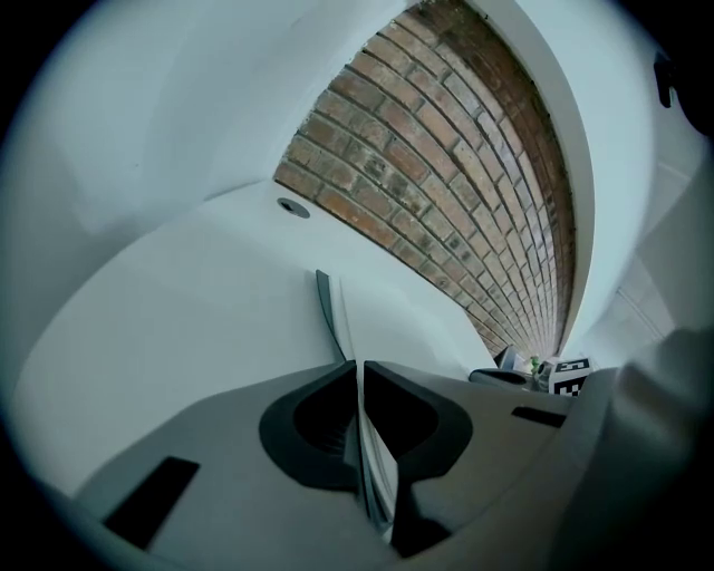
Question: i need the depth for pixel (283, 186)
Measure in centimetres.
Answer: It's about 34.6 cm away.

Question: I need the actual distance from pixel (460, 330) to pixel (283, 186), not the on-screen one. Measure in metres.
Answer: Roughly 0.586 m.

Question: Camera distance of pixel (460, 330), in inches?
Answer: It's 16.5 in away.

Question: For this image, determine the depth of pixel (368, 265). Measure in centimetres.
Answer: 31.6 cm or so.

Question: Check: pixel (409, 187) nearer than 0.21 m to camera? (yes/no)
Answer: no

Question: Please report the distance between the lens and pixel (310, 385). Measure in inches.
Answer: 2.8 in.

